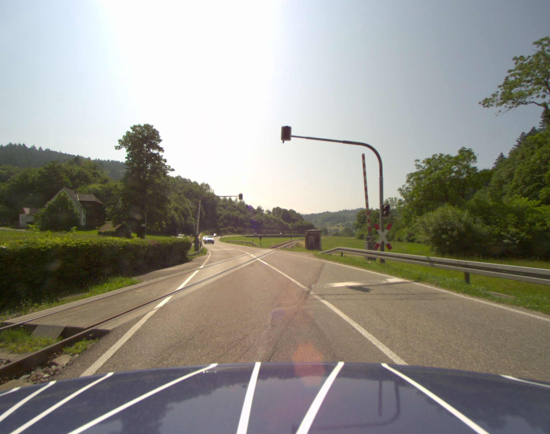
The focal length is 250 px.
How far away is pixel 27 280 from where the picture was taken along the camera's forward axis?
5.80 meters

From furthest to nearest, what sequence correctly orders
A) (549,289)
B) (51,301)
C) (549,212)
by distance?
1. (549,212)
2. (51,301)
3. (549,289)

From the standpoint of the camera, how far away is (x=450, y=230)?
75.0ft

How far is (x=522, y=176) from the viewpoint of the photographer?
7362cm

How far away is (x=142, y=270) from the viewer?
1071cm

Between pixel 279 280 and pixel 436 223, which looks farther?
pixel 436 223

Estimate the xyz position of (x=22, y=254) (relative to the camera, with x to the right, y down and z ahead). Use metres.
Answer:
(-6.37, 0.93, 5.66)

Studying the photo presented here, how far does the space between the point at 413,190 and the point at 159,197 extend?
2055 inches

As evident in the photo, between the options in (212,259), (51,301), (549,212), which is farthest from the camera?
(549,212)

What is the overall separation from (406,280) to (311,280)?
2955 mm

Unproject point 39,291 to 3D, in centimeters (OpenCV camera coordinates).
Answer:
(-665, 210, 626)

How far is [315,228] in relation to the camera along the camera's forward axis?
3012cm

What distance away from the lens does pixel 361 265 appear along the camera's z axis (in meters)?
11.1

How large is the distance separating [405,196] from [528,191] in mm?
65385

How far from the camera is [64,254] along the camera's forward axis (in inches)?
262

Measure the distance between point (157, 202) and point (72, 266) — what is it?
57339 millimetres

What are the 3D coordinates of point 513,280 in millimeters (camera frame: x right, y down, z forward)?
(5145, 1416, 5631)

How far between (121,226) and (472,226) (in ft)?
231

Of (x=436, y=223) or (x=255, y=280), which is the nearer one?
(x=255, y=280)

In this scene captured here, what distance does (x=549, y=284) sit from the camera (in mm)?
5052

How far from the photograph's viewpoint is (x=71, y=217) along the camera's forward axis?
240 feet

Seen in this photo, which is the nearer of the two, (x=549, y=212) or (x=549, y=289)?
(x=549, y=289)

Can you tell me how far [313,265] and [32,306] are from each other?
10.5m
